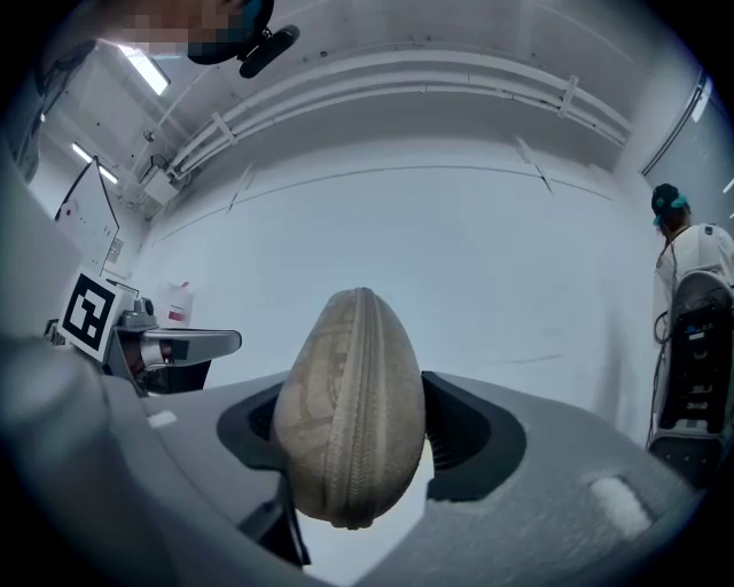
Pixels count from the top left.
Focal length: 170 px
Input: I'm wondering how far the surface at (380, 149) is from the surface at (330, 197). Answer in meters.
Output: Close to 0.576 meters.
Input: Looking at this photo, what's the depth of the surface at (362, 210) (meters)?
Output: About 0.856 meters from the camera.
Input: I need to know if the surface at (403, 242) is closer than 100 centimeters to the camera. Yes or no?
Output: Yes
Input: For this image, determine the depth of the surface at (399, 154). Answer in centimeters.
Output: The surface at (399, 154) sits about 99.4 centimeters away.
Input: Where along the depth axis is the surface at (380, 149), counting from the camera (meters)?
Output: About 1.047 meters.
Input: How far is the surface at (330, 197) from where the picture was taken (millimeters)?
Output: 930 millimeters, roughly.
